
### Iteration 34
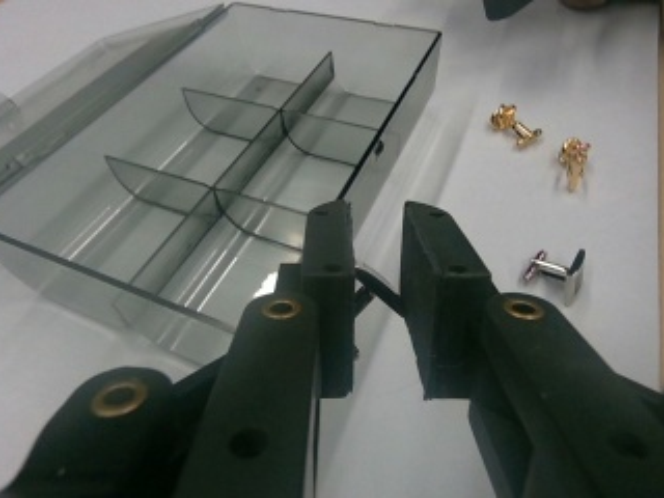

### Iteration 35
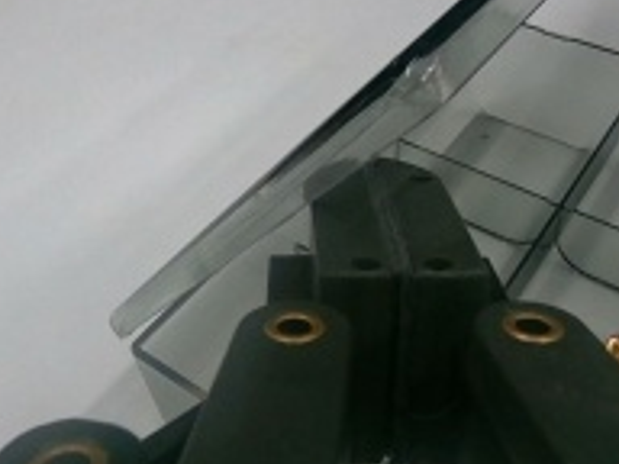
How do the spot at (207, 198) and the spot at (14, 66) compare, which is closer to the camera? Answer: The spot at (207, 198)
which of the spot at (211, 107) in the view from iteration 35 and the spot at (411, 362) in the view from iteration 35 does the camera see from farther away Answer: The spot at (211, 107) in the view from iteration 35
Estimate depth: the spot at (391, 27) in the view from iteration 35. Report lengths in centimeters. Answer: 34.4 centimetres
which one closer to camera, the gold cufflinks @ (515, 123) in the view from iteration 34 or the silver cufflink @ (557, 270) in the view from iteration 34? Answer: The silver cufflink
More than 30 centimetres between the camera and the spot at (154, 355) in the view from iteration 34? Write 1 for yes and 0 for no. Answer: 0
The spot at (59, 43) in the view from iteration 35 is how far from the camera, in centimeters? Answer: 34.4 centimetres
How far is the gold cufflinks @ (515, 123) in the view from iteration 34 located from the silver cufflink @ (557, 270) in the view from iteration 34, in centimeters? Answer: 9.5 centimetres
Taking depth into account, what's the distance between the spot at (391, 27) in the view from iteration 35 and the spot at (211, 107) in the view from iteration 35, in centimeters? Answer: 10.4 centimetres
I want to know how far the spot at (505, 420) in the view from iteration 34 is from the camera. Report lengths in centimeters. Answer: 7.0 centimetres
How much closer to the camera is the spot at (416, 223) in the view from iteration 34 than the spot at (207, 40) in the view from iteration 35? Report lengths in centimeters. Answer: 24.6 centimetres
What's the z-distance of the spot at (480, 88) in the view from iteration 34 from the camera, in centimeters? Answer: 26.8 centimetres
